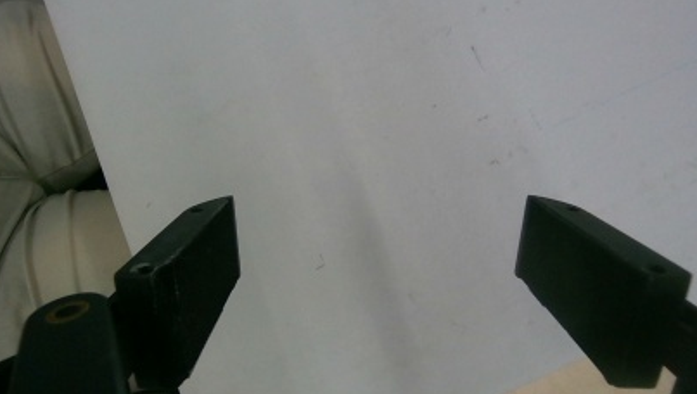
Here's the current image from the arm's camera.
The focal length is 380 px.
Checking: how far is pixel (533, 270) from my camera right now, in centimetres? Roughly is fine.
Estimated at 10 centimetres.

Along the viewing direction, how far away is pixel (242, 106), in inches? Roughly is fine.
It's 9 inches away.

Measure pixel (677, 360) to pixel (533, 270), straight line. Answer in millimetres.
About 33 millimetres, straight-line.

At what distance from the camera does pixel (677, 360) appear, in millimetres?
The depth is 65 millimetres.

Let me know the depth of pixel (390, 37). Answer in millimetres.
That's 231 millimetres.

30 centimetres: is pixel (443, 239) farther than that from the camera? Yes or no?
No.

